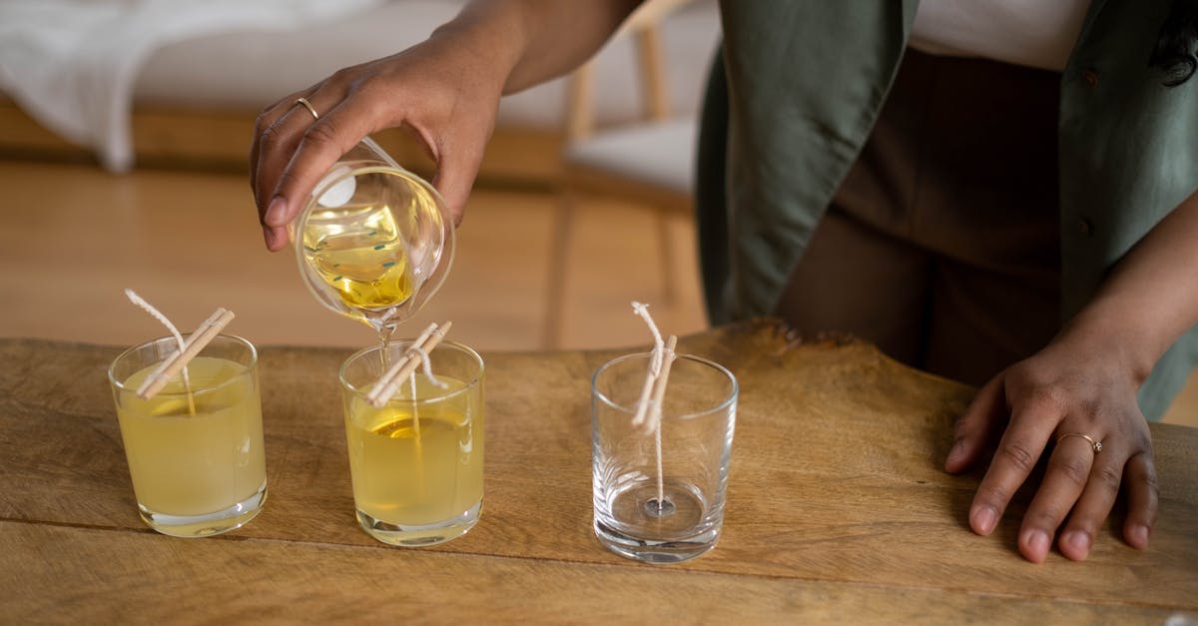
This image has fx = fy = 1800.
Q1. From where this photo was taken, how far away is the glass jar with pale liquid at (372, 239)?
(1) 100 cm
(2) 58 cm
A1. 1

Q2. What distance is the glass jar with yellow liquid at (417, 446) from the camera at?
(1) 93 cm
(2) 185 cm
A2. 1

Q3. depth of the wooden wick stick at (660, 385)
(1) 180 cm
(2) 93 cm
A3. 2

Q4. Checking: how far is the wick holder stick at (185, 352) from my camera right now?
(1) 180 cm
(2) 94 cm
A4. 2

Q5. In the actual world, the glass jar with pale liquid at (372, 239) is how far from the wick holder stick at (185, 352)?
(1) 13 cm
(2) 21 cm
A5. 1

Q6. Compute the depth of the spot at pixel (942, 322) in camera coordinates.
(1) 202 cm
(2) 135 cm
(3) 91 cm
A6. 2

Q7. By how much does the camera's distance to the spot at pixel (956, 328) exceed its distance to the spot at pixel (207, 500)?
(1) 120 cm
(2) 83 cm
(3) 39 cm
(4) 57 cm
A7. 3

